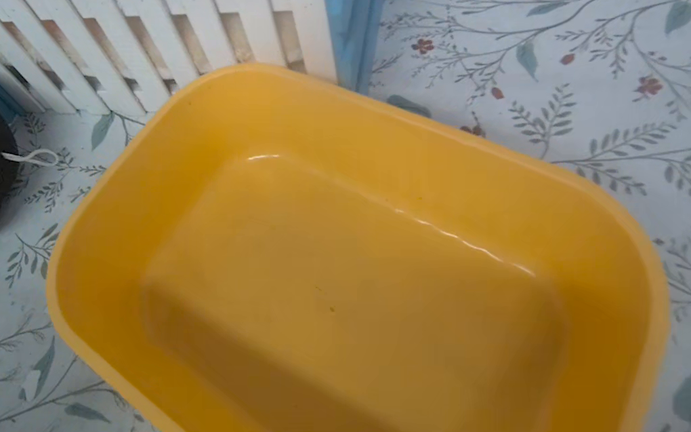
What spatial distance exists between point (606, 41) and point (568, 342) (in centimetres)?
19.5

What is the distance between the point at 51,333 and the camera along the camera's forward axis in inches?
10.38

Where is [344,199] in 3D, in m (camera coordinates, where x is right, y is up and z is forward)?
(-0.002, 0.009, 0.275)

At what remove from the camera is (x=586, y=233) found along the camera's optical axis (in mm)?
200

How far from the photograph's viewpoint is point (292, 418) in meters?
0.222

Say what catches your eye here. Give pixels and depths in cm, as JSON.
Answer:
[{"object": "storage box", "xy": [353, 302], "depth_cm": 24.6}, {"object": "crib", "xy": [156, 27], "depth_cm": 26.2}]

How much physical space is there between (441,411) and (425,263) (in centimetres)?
7.0

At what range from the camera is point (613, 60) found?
30.4 centimetres

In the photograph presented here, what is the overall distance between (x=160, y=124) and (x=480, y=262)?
186mm

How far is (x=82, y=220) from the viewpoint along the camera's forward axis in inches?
8.61

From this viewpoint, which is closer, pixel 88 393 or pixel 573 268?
pixel 573 268

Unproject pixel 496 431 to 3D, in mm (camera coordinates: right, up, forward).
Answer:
(67, -91, 210)

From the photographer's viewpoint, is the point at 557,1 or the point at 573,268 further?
the point at 557,1

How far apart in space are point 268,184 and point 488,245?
13.4 centimetres

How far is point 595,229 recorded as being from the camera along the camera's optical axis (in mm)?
194

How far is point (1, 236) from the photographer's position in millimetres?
303

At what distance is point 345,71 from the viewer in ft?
0.851

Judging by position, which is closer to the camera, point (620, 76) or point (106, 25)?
point (106, 25)
